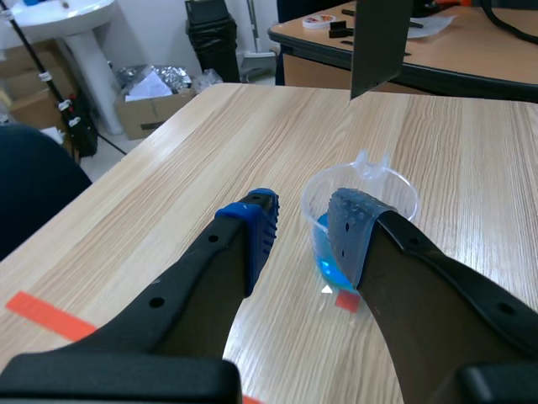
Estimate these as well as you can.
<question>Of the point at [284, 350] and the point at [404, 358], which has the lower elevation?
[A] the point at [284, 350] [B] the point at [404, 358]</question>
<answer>[A]</answer>
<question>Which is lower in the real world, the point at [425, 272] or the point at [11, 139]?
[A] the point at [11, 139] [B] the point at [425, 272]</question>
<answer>[A]</answer>
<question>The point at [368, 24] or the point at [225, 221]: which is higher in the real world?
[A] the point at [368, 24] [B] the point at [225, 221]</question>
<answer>[A]</answer>
